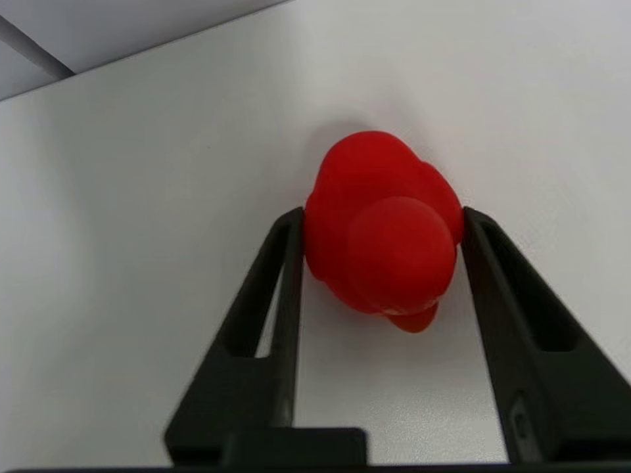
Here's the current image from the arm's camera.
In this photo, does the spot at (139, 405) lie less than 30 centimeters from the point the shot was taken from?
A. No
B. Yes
B.
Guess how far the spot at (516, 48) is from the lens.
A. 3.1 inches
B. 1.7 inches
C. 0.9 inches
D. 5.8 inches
D.
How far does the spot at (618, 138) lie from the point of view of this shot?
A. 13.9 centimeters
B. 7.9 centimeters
A.
